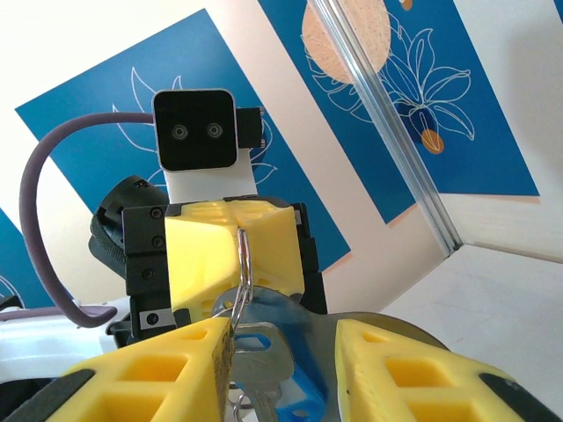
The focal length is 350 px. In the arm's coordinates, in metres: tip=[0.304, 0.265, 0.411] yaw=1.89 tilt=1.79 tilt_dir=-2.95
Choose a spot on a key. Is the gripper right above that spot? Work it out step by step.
Key: at (260, 367)
Spot straight below the gripper: (303, 363)
Offset right in the picture ~ -0.011 m
Offset up in the picture ~ 0.001 m
Picture right, in the arm's axes = (cos(yaw), sin(yaw)) = (cos(1.89), sin(1.89)) = (-0.314, 0.949)
Picture up, in the arm's axes = (-sin(yaw), cos(yaw)) = (-0.949, -0.314)
Move = offset right * picture right + offset up * picture up = -0.011 * (-0.314, 0.949) + 0.001 * (-0.949, -0.314) = (0.003, -0.011) m
New position = tip + move = (0.304, 0.265) + (0.003, -0.011) = (0.307, 0.254) m
Length of the move = sqrt(0.003**2 + (-0.011)**2) = 0.011 m
Lined up (within 0.02 m)? 0.011 < 0.02, so yes
